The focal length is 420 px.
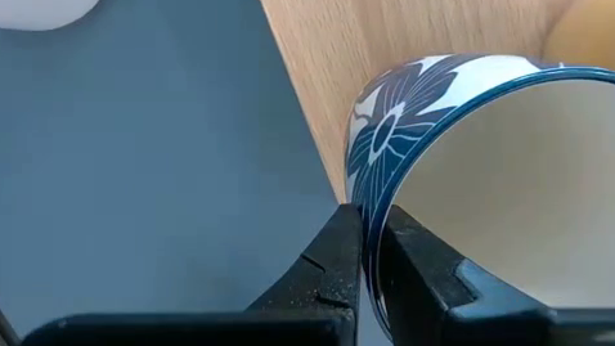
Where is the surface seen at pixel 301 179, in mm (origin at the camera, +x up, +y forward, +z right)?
(-4, 272, -3)

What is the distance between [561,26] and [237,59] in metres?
0.176

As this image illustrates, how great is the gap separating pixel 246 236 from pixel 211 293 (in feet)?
0.173

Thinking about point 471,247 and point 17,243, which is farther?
point 17,243

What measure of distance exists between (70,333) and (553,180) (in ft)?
0.409

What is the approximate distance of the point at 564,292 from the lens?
0.117 meters

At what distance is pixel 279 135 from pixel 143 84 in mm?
89

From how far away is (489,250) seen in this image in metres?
0.122

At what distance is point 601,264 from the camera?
115mm

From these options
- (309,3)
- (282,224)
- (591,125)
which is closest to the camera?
(591,125)

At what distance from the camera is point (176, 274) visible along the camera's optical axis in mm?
302

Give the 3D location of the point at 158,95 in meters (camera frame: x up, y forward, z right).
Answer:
(0.048, 0.265, -0.092)

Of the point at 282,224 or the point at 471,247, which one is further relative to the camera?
the point at 282,224

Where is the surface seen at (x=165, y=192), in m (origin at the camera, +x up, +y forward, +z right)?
(-0.012, 0.285, -0.093)

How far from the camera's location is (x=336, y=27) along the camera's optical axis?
210 millimetres

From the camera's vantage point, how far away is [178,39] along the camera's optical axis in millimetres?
253

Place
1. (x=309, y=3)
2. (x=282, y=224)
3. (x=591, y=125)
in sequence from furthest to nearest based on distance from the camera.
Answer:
1. (x=282, y=224)
2. (x=309, y=3)
3. (x=591, y=125)

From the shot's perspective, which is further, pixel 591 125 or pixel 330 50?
pixel 330 50

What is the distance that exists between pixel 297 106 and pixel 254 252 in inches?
4.16

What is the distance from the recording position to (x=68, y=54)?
264 millimetres

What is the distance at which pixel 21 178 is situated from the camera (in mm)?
292

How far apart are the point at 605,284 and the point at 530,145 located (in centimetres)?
4.6

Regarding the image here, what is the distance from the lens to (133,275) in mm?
306
